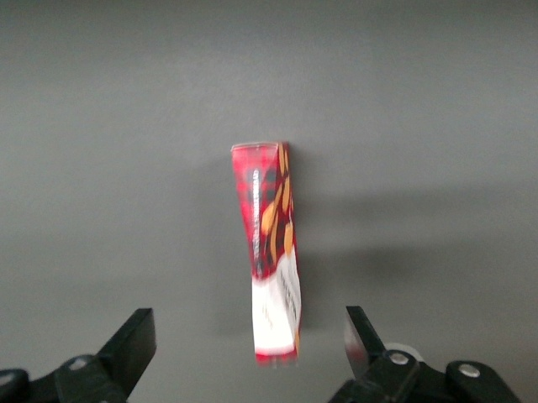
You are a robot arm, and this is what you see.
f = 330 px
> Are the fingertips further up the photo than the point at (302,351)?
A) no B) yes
B)
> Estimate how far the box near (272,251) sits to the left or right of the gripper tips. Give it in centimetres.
1.4 centimetres to the right
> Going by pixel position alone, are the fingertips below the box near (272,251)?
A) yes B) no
A)
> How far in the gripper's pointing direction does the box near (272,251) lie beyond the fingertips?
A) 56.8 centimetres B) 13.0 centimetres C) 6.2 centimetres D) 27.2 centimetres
B)
